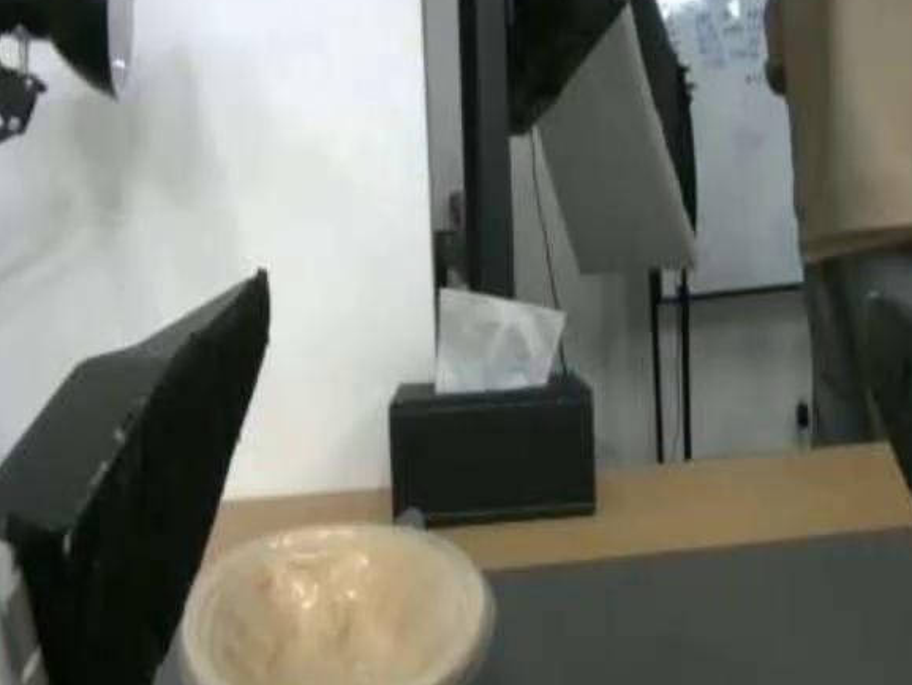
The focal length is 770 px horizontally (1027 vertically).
From the viewpoint of this photo, the black tissue box at (x=490, y=456) is 73.9 cm away.
In real life, the black tissue box at (x=490, y=456) is about 19.6 cm long.
Of the black desk lamp at (x=70, y=0) and the round beige bowl at (x=332, y=638), the lower depth value goes to the round beige bowl.
